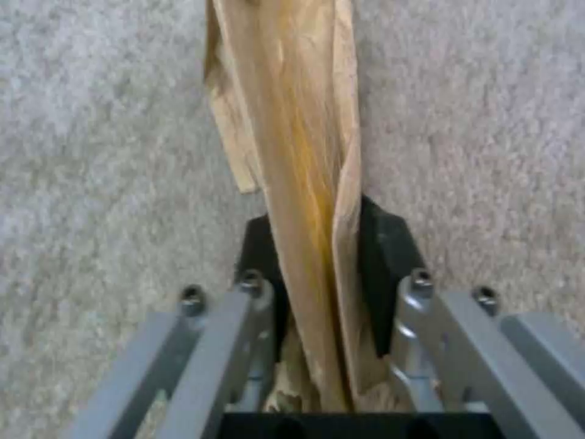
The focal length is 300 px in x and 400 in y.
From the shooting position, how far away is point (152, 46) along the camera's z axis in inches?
6.80

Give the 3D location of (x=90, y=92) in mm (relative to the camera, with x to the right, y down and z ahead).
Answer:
(-129, -61, 188)

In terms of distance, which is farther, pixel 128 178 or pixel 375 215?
pixel 128 178

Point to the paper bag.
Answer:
[292,121]

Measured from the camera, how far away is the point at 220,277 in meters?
0.164

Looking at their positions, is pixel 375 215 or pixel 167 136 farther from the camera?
pixel 167 136

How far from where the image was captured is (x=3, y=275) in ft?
0.602

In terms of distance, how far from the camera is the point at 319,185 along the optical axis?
123 millimetres

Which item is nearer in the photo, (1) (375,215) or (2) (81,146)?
(1) (375,215)

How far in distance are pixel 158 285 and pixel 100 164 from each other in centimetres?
7.3

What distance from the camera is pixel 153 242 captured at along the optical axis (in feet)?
0.485

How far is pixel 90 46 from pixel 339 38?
16.1 centimetres

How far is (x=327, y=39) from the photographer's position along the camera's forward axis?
13.9 cm

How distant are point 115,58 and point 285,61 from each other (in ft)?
0.408

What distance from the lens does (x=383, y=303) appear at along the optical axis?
93 millimetres

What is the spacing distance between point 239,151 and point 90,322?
0.108 metres

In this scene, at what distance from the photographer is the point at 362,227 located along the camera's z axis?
0.111m

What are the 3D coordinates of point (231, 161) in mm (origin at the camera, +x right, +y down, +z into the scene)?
(-34, -25, 164)
